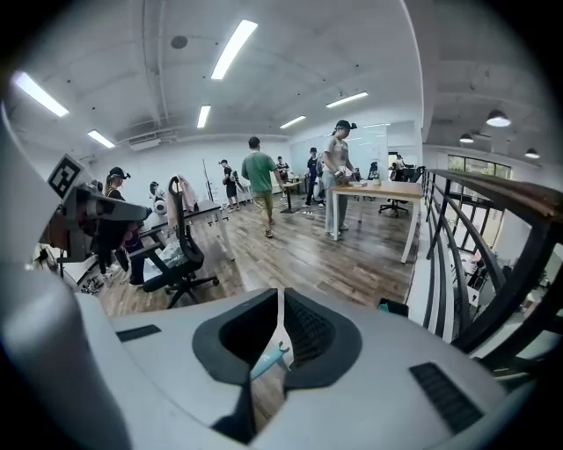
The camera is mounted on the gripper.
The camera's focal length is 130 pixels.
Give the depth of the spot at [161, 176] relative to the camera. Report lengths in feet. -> 11.8 feet.
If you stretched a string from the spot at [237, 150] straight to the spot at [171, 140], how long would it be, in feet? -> 8.4 feet.
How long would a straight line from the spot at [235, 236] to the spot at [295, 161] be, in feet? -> 17.4 feet.
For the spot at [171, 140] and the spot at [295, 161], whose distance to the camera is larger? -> The spot at [295, 161].
